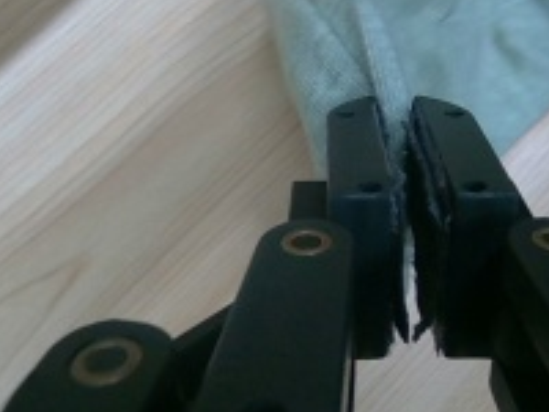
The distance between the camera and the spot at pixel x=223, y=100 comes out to 0.165 m.
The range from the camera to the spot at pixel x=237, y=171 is 0.167 m.
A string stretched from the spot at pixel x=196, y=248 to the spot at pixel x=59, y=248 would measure 0.034 m.
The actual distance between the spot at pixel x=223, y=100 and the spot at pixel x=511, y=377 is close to 0.111 m.
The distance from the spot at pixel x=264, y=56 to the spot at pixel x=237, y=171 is 0.033 m.
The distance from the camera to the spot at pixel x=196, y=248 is 0.166 m.
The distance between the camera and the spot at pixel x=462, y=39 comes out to 0.162 m.
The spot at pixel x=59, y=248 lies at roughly 0.162 m from the camera.
